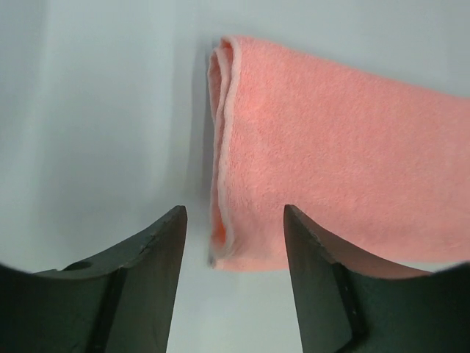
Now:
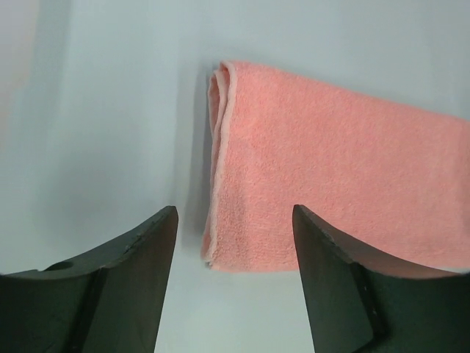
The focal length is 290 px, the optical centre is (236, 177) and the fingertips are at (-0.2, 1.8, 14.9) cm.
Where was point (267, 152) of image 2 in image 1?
[274, 138]
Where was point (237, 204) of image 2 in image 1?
[243, 194]
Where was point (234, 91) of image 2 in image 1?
[238, 68]
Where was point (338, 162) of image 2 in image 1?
[351, 149]
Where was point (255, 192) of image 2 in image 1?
[263, 182]
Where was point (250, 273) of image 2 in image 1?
[260, 270]
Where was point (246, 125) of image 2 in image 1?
[252, 107]
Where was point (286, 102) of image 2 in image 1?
[295, 83]
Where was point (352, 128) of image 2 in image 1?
[364, 112]
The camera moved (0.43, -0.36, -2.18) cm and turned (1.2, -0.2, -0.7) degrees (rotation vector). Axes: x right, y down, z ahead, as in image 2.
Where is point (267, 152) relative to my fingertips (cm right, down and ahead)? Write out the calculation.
Same point in image 1: (274, 138)
Lens distortion: small
With the camera's turn undone = (274, 138) rotated by (-1.2, 0.2, 0.7) degrees = (275, 145)
Disparity in x = 275 - 267 = 8 px, too small to triangulate
Estimated depth ≈ 23.8 cm
Right of the camera = (x - centre x) · depth / focal length = (267 - 236) · 23.8 / 290 = 2.5 cm
Down from the camera = (y - centre y) · depth / focal length = (152 - 177) · 23.8 / 290 = -2.1 cm
From the fingertips = (right, down, depth) - fingertips = (2.5, -2.1, 23.8) - (-0.2, 1.8, 14.9) = (2.7, -3.9, 8.9) cm
Between the fingers? no
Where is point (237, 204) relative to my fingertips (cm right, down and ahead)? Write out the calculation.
Same point in image 1: (243, 194)
Lens distortion: small
With the camera's turn undone = (243, 194) rotated by (-1.2, 0.2, 0.7) degrees = (244, 200)
Disparity in x = 244 - 237 = 7 px, too small to triangulate
Estimated depth ≈ 22.0 cm
Right of the camera = (x - centre x) · depth / focal length = (237 - 236) · 22.0 / 290 = 0.1 cm
Down from the camera = (y - centre y) · depth / focal length = (204 - 177) · 22.0 / 290 = 2.0 cm
From the fingertips = (right, down, depth) - fingertips = (0.1, 2.0, 22.0) - (-0.2, 1.8, 14.9) = (0.3, 0.2, 7.1) cm
Between the fingers? no
